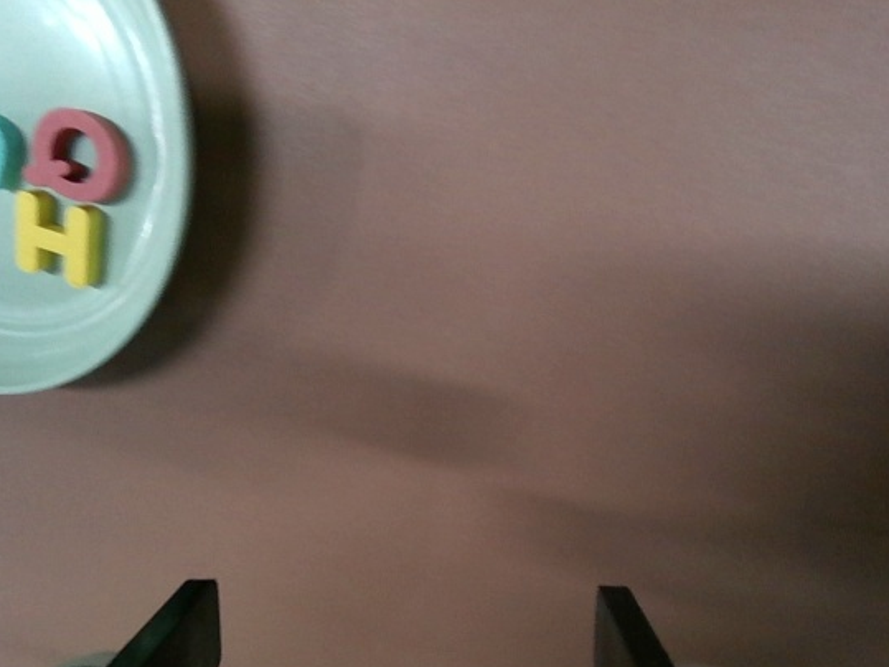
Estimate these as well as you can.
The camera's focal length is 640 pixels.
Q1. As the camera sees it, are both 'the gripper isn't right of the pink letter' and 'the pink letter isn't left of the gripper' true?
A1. no

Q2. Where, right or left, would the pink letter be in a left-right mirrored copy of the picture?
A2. right

